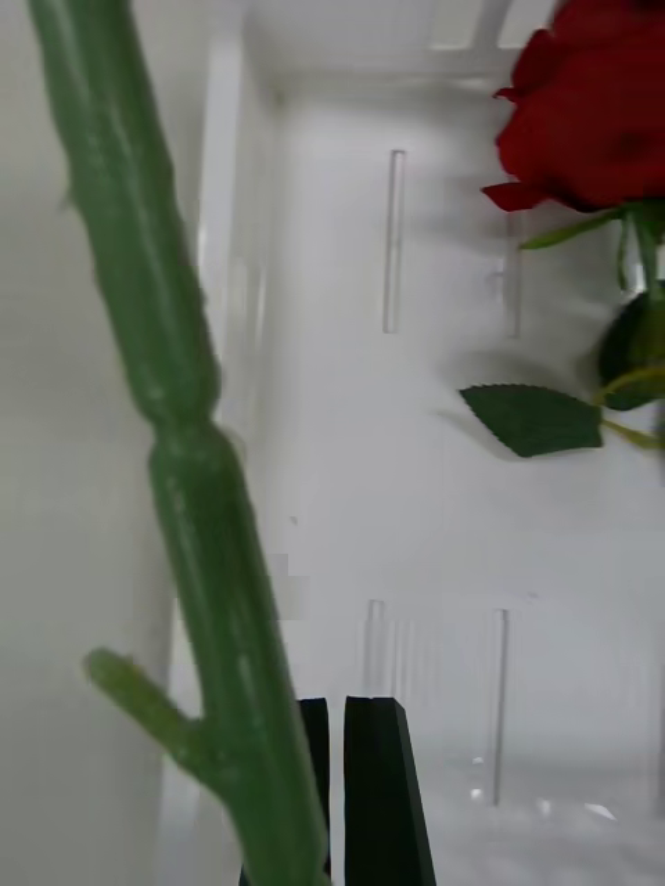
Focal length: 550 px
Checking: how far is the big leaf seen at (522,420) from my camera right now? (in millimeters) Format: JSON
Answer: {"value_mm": 199}
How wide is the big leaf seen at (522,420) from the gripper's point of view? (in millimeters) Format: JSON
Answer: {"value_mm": 27}
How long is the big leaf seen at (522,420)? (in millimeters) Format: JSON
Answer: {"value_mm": 44}
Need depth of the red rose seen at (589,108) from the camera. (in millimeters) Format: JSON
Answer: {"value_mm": 157}
